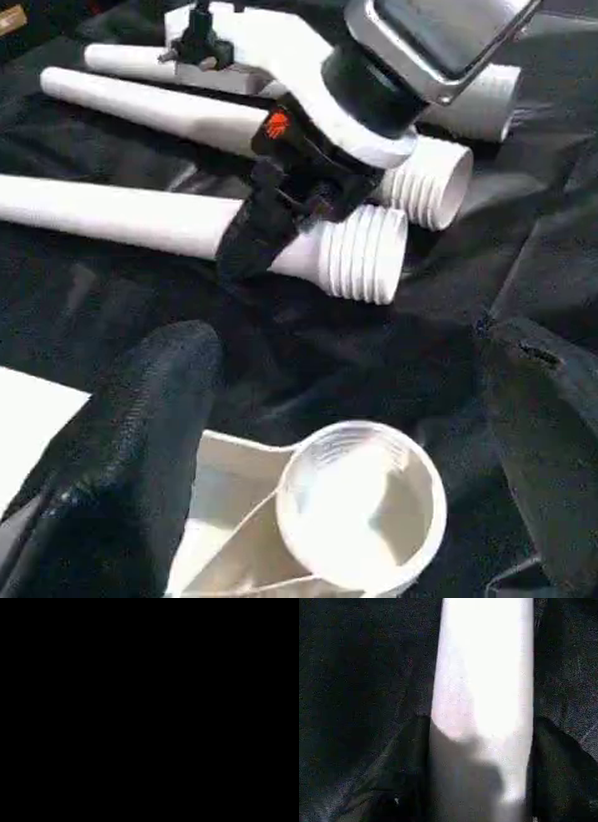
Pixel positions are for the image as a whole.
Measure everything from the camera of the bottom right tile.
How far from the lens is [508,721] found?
0.082 metres

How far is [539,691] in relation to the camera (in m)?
0.135

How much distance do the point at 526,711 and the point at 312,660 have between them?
14.7cm

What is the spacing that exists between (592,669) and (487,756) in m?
0.092

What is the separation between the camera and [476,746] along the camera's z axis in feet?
0.265

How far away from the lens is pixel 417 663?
0.150 m

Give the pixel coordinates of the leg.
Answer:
[483, 650]

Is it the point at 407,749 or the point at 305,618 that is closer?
the point at 407,749

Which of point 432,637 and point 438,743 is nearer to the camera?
point 438,743

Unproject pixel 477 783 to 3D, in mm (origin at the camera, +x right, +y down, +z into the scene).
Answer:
(9, 24, 78)

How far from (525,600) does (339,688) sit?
0.405ft

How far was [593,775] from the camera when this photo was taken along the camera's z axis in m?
0.065

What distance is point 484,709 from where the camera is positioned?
0.272 ft

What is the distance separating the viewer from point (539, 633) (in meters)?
0.139

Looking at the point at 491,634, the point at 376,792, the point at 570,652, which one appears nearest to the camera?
the point at 376,792

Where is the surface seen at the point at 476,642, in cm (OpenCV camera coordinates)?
(1.0, -2.5, 9.0)

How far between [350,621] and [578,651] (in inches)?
5.59

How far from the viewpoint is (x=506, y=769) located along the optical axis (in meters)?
0.079
